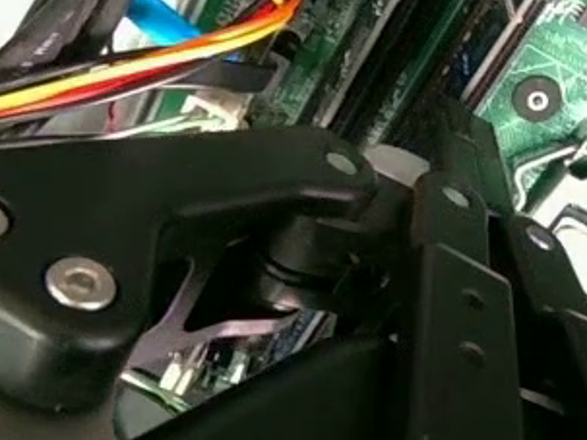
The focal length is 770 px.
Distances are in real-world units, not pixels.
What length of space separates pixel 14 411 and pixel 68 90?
0.257 feet

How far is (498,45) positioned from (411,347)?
10.1cm

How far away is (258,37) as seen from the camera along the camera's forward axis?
0.491 ft

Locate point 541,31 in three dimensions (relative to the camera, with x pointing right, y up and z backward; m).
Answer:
(0.058, 0.044, -0.172)

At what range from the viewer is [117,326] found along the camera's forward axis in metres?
0.075

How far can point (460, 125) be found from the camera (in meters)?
0.157

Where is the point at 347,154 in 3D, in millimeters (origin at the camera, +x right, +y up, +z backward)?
(9, 10, -121)

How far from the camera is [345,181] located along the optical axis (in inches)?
4.54

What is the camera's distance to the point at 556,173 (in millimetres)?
186

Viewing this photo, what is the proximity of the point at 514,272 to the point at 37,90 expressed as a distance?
88mm

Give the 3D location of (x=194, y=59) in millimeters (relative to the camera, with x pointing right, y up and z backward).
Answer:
(-18, 30, -144)

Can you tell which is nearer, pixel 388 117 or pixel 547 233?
pixel 547 233

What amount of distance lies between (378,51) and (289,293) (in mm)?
77

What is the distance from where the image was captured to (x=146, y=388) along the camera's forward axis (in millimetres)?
240

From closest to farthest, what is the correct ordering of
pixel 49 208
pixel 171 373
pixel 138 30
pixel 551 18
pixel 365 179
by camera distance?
pixel 49 208 → pixel 365 179 → pixel 138 30 → pixel 551 18 → pixel 171 373

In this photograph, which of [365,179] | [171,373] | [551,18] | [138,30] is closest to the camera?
[365,179]

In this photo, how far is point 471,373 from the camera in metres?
0.081

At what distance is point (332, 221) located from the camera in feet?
0.373

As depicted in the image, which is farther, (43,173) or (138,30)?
(138,30)

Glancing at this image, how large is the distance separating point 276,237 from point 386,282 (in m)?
0.017

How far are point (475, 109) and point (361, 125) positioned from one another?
2.8 centimetres

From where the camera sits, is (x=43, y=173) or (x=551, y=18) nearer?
(x=43, y=173)

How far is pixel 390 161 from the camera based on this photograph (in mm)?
138
